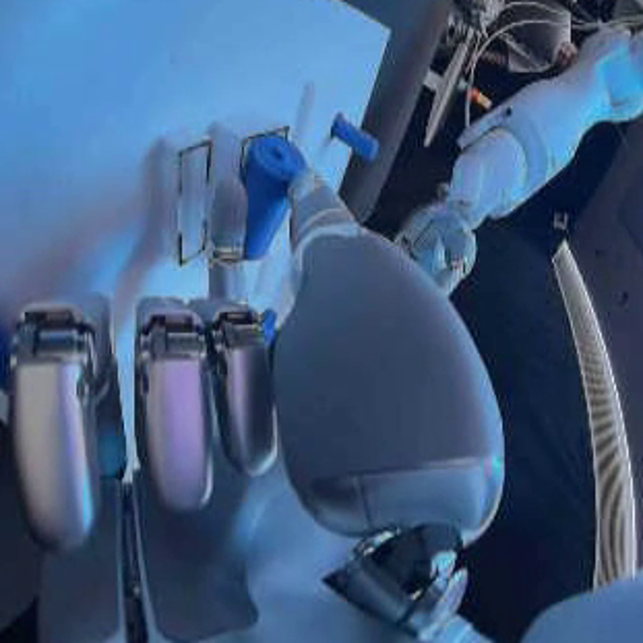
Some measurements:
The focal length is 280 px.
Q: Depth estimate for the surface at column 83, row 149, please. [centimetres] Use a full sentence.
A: Looking through the camera, the surface at column 83, row 149 is about 6.6 centimetres away.
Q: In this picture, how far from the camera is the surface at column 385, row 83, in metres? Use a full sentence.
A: The surface at column 385, row 83 appears at a camera distance of 0.316 metres.
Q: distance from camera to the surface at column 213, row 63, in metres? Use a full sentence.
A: The surface at column 213, row 63 lies at roughly 0.095 metres from the camera.
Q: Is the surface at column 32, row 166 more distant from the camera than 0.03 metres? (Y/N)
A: Y
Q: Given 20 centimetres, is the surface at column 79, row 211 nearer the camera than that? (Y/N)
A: Y
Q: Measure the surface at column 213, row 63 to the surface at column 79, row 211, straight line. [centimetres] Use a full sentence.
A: A straight line from the surface at column 213, row 63 to the surface at column 79, row 211 would be 7.9 centimetres long.
